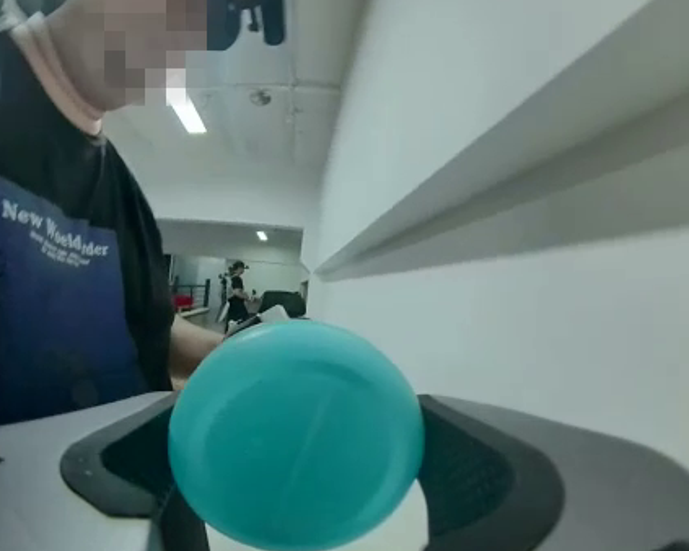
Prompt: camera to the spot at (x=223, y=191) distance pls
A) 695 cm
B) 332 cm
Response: B

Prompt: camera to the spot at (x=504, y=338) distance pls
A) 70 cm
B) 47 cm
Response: B

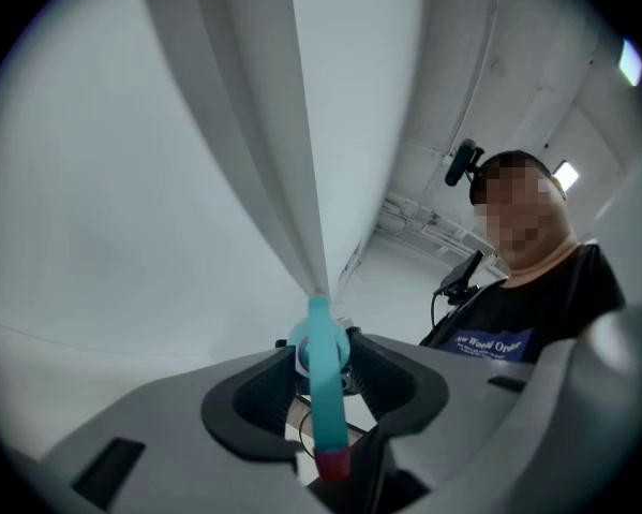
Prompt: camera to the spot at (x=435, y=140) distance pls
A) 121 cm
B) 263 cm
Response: A

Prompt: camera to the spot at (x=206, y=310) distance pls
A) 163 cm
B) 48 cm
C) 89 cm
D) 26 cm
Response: B

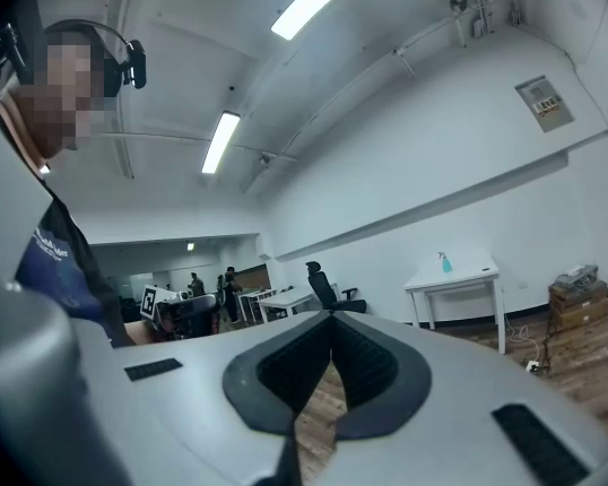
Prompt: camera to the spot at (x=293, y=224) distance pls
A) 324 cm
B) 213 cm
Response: A

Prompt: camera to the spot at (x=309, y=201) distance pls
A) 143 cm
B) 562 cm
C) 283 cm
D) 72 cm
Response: C

